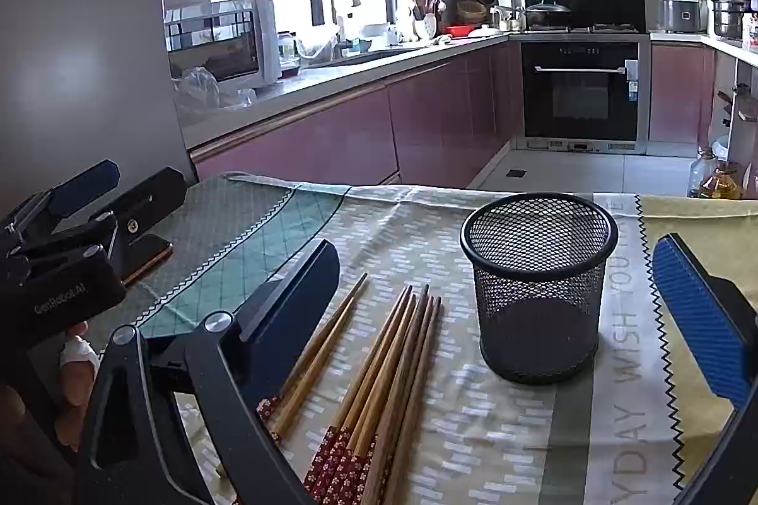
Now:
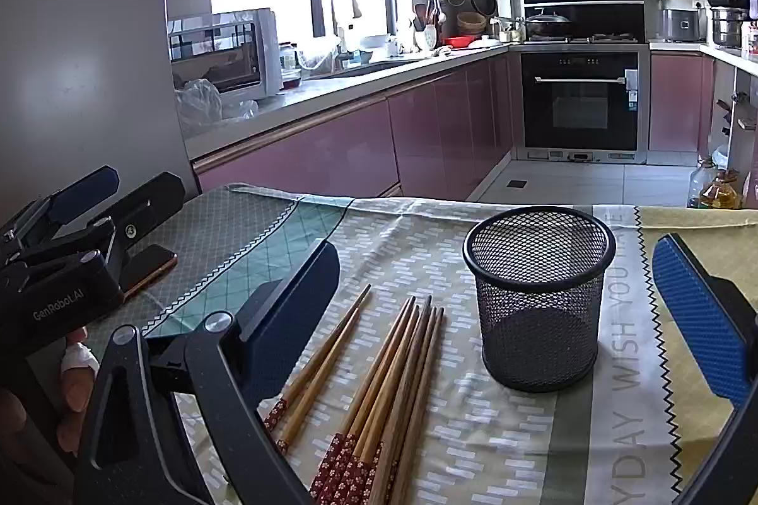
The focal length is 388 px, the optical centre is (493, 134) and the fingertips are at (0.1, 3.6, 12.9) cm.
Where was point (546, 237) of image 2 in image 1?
[546, 224]
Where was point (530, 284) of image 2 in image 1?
[529, 273]
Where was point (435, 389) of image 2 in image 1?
[432, 380]
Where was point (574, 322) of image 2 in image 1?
[575, 312]
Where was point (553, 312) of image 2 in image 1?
[553, 302]
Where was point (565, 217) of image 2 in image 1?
[566, 203]
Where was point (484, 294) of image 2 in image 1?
[482, 283]
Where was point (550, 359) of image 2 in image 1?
[550, 351]
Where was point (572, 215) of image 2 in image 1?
[573, 201]
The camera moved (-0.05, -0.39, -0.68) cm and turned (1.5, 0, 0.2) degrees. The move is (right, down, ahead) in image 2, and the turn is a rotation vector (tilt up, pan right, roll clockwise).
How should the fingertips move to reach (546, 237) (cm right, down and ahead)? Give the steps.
In image 1: (546, 224)
Lens distortion: small
With the camera's turn undone = (546, 224) rotated by (-1.5, 0, -0.2) degrees = (547, 235)
Disparity in y = 235 − 237 = -2 px, too small to triangulate
Depth by eye ≈ 24.7 cm
Right of the camera ≈ 3.5 cm
Down from the camera ≈ 6.8 cm
From the fingertips = (right, down, depth) − fingertips = (3.5, 6.8, 24.7) − (0.1, 3.6, 12.9) = (3.4, 3.2, 11.8) cm
Between the fingers? no
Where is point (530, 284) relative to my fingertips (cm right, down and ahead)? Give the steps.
In image 1: (529, 273)
Lens distortion: small
With the camera's turn undone = (529, 273) rotated by (-1.5, 0, -0.2) degrees = (530, 284)
Disparity in x = 530 − 530 = 0 px, too small to triangulate
Depth by eye ≈ 18.2 cm
Right of the camera ≈ 1.8 cm
Down from the camera ≈ 7.5 cm
From the fingertips = (right, down, depth) − fingertips = (1.8, 7.5, 18.2) − (0.1, 3.6, 12.9) = (1.7, 3.9, 5.3) cm
Between the fingers? no
